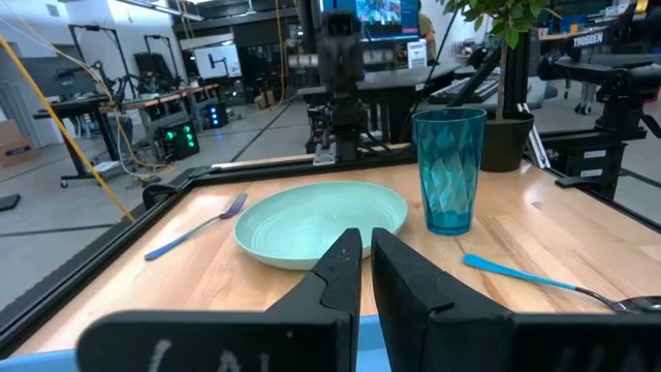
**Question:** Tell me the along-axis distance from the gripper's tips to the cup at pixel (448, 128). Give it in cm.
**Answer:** Roughly 29cm.

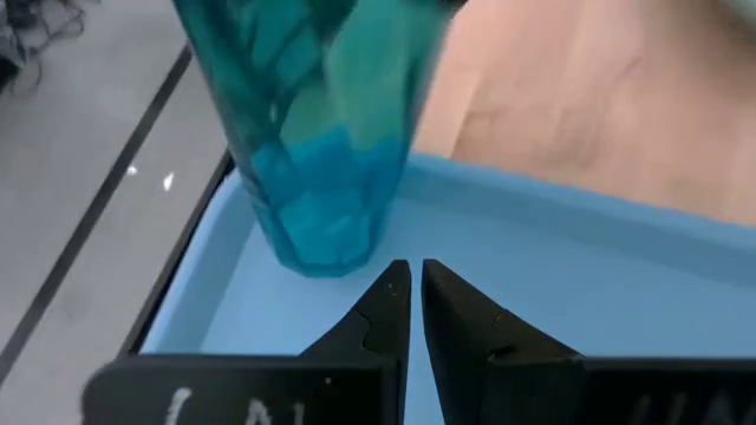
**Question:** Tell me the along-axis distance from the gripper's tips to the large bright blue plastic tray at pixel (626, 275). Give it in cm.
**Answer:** Roughly 7cm.

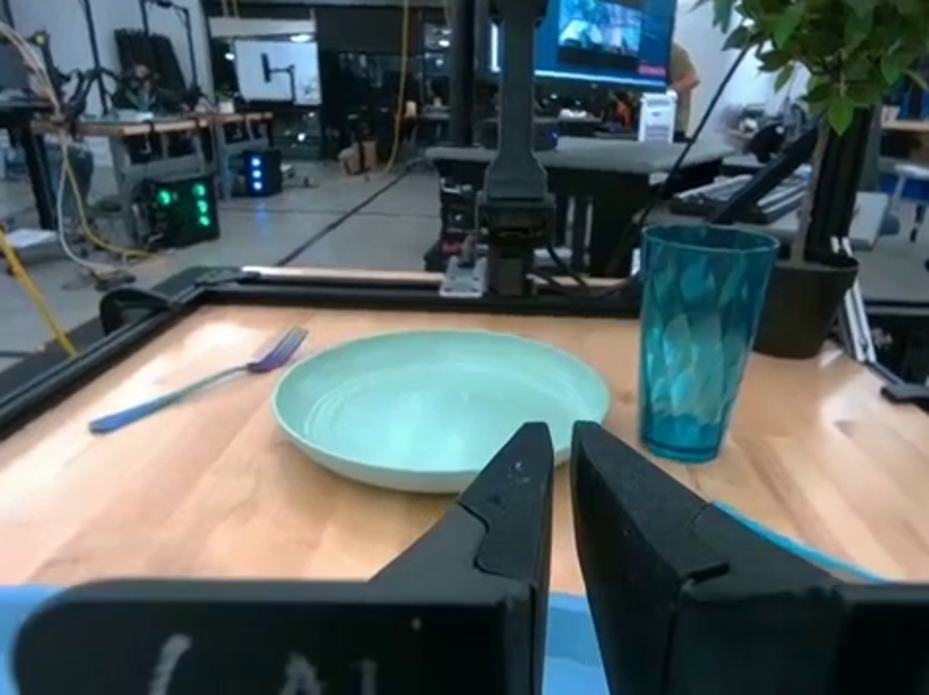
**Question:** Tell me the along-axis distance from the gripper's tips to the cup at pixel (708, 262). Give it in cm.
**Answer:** Roughly 29cm.

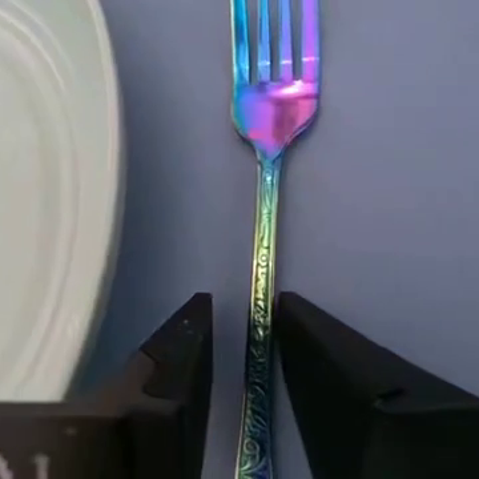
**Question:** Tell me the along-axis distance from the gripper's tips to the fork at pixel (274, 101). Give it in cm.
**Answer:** Roughly 3cm.

